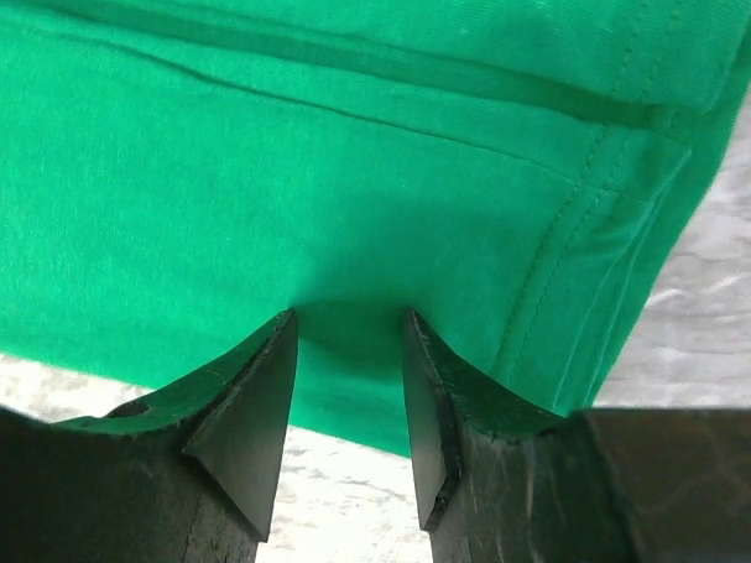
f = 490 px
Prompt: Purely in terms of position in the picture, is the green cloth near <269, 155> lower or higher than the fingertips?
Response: The green cloth near <269, 155> is higher in the picture.

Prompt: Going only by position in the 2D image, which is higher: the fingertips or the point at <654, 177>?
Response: In the 2D image, the point at <654, 177> appears higher than the fingertips.

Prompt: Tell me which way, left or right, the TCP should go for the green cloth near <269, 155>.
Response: To center on the green cloth near <269, 155>, the arm must translate left.

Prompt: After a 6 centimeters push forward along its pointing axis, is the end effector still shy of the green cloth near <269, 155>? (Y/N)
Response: N.

